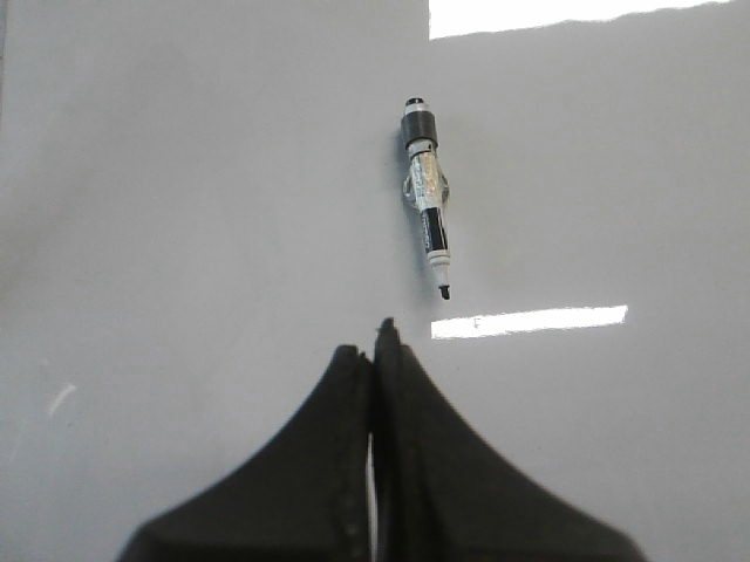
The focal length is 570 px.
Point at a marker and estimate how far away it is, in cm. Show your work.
Position in the image: (424, 193)
Opposite edges: (414, 97), (438, 289)
Span in the image = √((438 − 414)² + (289 − 97)²) = 193 px
Real span ≈ 13.0 cm
Distance = focal length × real span / span in the image = 570 × 13.0 / 193 = 38.4 cm
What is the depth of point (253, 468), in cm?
7.4
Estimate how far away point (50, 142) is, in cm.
41.6
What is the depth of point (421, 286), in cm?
38.0
